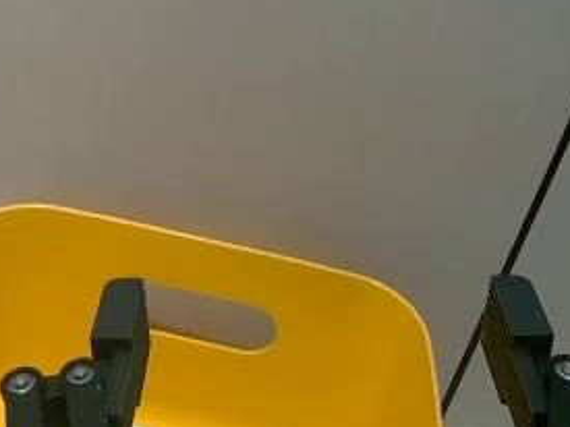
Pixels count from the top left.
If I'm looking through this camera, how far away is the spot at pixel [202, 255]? 0.364 m.
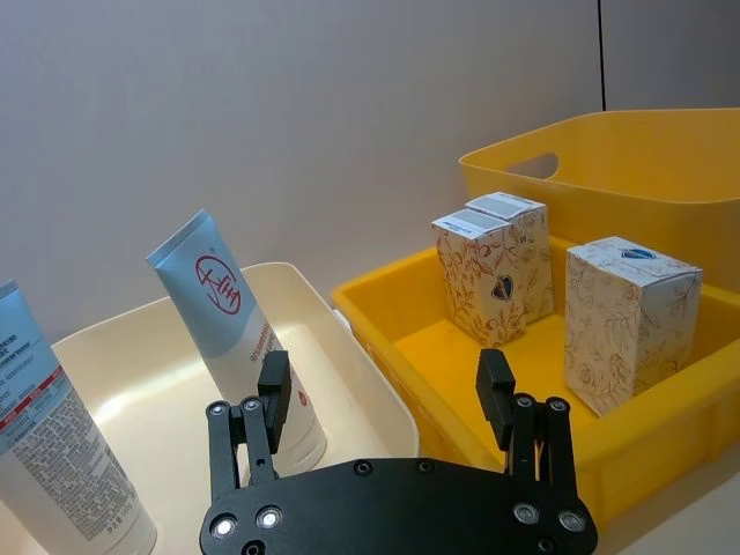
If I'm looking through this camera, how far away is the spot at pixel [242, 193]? 0.446 m.
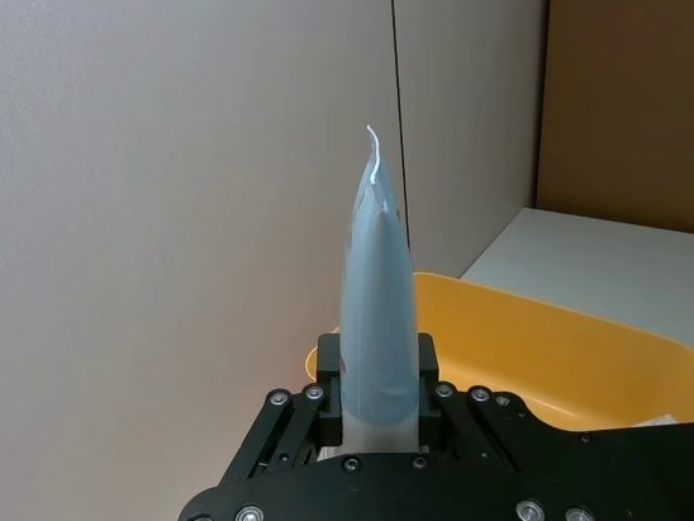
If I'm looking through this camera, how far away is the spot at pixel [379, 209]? 0.121 m.
